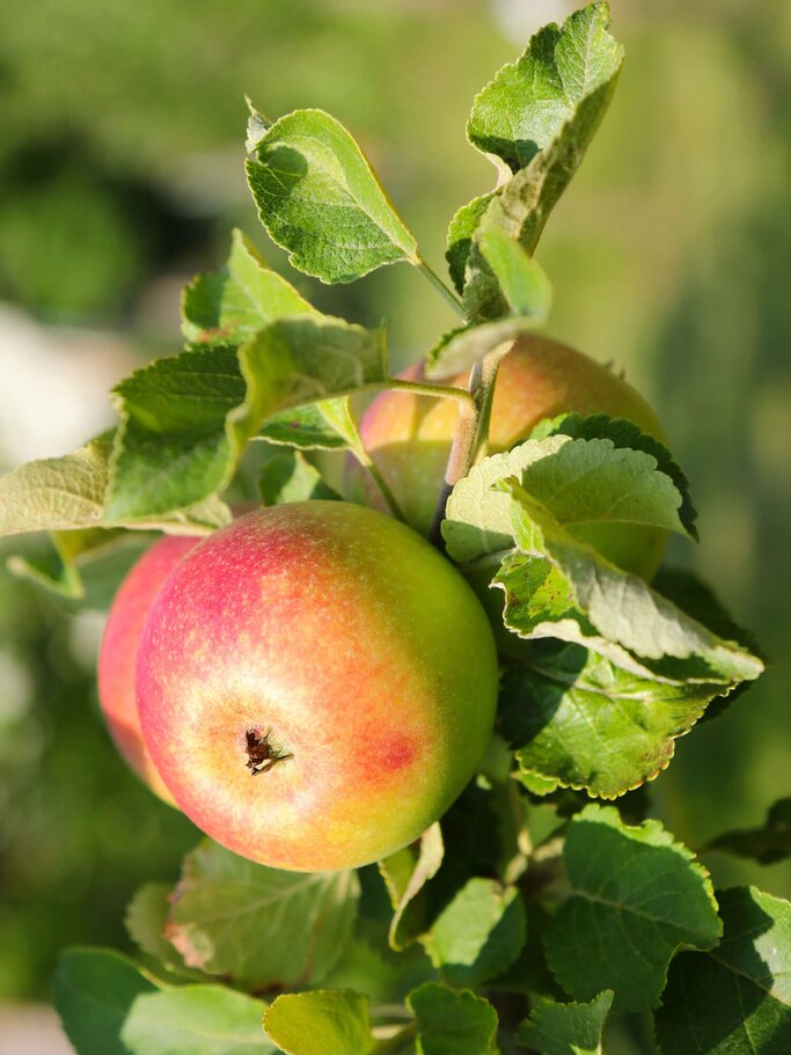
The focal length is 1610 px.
### How distant is the green leaf near (227, 407) from the apple near (314, 686)? A rough figure will do. Write numbers in words.
six centimetres

### How far from the camera would you say point (585, 747) is? A rough figure will do. Write numbers in words.
thirty-five centimetres

### Estimate how far from the lens point (224, 702) is. A rough figure will do. Write numbers in words.
thirty-four centimetres

